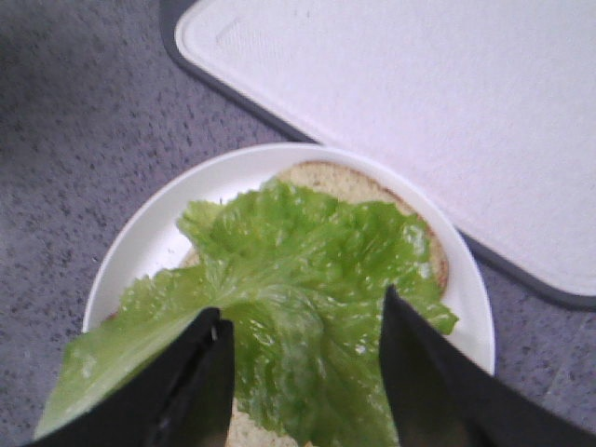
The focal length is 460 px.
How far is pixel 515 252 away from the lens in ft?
0.784

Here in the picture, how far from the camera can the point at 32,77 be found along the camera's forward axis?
31.2 centimetres

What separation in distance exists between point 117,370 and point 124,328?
25 millimetres

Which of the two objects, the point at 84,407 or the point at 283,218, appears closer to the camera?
the point at 84,407

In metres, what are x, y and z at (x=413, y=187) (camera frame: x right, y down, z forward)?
(0.059, -0.013, 0.230)

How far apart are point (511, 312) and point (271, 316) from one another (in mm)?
132

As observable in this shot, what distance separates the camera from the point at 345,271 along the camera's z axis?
194 mm

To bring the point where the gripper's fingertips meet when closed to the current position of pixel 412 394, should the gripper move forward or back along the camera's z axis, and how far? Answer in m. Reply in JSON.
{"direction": "back", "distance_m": 0.034}

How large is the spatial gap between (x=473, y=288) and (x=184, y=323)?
0.132 meters

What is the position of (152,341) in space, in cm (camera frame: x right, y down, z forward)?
(-5.3, 4.7, 17.0)

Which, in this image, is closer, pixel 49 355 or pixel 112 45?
pixel 49 355

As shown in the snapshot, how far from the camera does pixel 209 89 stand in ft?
0.989

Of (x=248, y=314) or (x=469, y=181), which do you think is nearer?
(x=248, y=314)

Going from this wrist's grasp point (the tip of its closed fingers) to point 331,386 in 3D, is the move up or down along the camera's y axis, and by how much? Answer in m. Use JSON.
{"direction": "down", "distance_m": 0.031}

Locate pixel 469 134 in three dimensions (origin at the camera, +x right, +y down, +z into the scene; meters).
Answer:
(0.103, -0.046, 0.273)

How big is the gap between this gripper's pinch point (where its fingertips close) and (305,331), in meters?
0.055

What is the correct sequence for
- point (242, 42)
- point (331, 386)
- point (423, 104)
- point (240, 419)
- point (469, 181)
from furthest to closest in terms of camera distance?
point (242, 42)
point (423, 104)
point (469, 181)
point (240, 419)
point (331, 386)

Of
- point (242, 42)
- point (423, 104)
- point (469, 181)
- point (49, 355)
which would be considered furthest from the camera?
point (242, 42)

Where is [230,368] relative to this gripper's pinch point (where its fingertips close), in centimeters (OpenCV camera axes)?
(-1.7, 0.3, -1.4)

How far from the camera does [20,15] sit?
1.113 ft

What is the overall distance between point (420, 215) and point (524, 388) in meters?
0.093

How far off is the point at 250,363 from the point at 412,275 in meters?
0.077

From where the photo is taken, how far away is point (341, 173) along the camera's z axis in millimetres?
242

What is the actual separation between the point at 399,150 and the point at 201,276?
0.461 ft

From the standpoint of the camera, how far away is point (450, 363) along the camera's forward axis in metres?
0.083

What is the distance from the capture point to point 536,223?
9.68 inches

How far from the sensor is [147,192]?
270 mm
